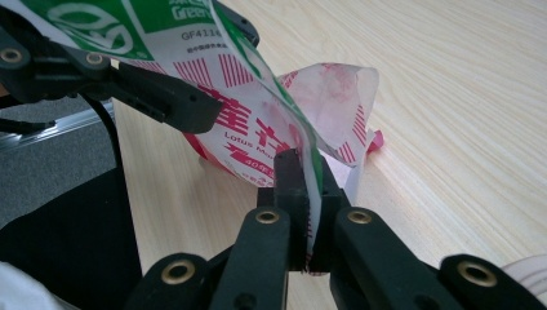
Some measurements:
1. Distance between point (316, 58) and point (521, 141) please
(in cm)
~20.1 cm
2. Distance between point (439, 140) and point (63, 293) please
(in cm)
~35.7 cm
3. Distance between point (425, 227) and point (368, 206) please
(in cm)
~3.9 cm
